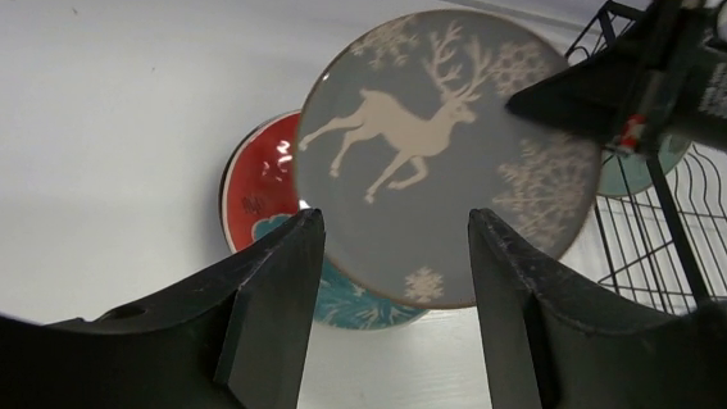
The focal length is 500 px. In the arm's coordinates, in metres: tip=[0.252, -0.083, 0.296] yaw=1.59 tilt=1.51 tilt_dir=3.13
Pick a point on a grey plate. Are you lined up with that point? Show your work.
Grey plate: at (412, 142)
Where the gripper would land if it went straight down: (259, 390)
Gap right in the image ~ 0.058 m
Gap up in the image ~ 0.132 m
Image right, in the arm's axes = (cos(yaw), sin(yaw)) = (cos(1.59), sin(1.59)) = (-0.019, 1.000)
Image up, in the arm's axes = (-sin(yaw), cos(yaw)) = (-1.000, -0.019)
Move = gap right * image right + gap up * image up = 0.058 * (-0.019, 1.000) + 0.132 * (-1.000, -0.019) = (-0.133, 0.055) m
New position = tip + move = (0.252, -0.083) + (-0.133, 0.055) = (0.119, -0.028) m
Length of the move = sqrt((-0.133)**2 + 0.055**2) = 0.144 m
Lined up (within 0.02 m)? 0.144 >= 0.02, so no
